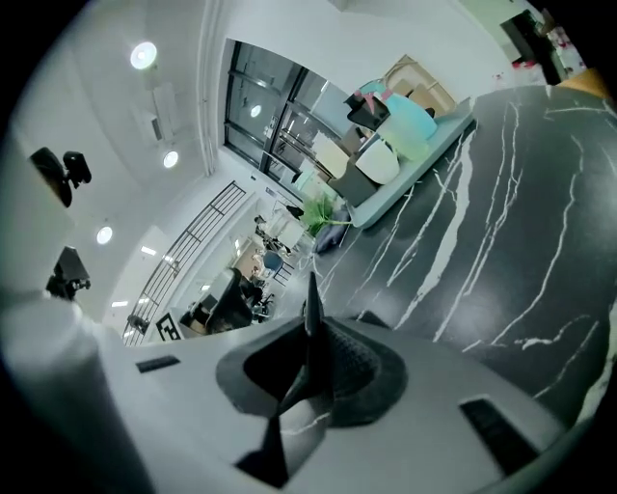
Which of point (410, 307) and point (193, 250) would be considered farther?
point (193, 250)

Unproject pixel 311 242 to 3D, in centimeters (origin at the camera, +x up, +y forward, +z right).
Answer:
(0.9, 46.3, -0.2)

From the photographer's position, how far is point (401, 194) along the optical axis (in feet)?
0.719

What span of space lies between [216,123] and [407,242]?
17.400 ft

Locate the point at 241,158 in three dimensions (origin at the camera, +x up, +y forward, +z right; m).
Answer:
(2.868, 4.116, -2.341)

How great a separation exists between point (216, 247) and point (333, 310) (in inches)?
206.30

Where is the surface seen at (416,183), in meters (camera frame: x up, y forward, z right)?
(0.103, 0.201, 0.174)

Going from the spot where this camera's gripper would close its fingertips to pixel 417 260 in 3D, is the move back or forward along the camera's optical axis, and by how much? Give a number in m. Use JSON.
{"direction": "forward", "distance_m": 0.023}

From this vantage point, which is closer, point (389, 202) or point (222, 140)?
point (389, 202)

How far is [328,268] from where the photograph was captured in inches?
12.14

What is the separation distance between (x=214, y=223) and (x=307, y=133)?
13.032ft

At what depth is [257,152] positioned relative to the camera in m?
3.935

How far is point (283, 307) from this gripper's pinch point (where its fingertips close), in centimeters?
32.0

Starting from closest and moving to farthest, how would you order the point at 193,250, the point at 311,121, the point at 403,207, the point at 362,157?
the point at 403,207 → the point at 362,157 → the point at 311,121 → the point at 193,250

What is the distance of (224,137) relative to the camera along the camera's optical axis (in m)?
3.719

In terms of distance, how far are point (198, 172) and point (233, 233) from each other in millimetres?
2631

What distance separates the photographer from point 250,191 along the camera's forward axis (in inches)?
193.26

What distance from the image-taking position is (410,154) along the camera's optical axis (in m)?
0.249

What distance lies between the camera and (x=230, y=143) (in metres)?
3.950

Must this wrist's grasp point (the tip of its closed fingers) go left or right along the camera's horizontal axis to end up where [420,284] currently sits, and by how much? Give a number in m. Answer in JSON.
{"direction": "right", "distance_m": 0.105}

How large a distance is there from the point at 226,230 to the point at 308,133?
3.879m

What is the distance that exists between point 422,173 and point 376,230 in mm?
128

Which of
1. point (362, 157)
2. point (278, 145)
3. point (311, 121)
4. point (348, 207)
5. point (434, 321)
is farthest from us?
point (278, 145)

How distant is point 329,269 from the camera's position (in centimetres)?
29.9

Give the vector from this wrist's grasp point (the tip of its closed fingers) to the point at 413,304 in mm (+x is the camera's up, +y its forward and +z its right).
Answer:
(2, 0, 94)

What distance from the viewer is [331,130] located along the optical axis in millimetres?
2728

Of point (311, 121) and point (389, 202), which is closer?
point (389, 202)
